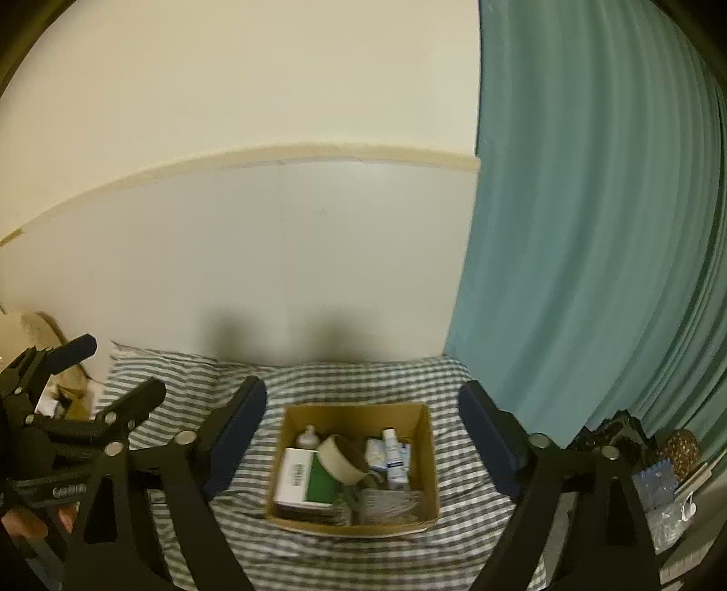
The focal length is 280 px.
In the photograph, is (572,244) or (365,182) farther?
(572,244)

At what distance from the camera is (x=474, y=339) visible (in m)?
0.635

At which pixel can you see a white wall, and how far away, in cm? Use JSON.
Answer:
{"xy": [273, 250], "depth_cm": 46.4}

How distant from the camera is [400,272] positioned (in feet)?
1.653

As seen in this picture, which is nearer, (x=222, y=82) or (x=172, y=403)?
(x=222, y=82)

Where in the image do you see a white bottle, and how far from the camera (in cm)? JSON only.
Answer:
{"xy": [307, 439], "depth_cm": 39.2}

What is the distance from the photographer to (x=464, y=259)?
49.9 cm

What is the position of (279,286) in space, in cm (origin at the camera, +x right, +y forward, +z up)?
(-15.8, 50.0, 3.5)

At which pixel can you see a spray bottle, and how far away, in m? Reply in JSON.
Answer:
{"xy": [392, 455], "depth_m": 0.391}

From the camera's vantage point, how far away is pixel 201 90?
0.982 feet

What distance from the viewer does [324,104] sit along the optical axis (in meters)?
0.346

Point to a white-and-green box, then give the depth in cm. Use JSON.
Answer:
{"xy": [307, 480], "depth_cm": 31.5}

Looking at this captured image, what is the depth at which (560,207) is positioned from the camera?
0.504 metres

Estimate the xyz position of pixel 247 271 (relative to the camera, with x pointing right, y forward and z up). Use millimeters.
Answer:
(-215, 480, 61)

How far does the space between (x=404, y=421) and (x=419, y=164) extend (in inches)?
16.14

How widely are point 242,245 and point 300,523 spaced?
435mm

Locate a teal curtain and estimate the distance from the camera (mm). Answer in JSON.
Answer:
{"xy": [591, 227], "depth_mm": 503}

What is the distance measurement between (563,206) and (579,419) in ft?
3.128

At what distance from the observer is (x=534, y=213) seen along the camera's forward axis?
0.510 m

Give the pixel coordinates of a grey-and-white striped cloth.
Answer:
(318, 559)

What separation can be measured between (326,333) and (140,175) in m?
0.493

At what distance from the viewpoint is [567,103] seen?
1.197 feet

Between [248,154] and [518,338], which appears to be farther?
[518,338]
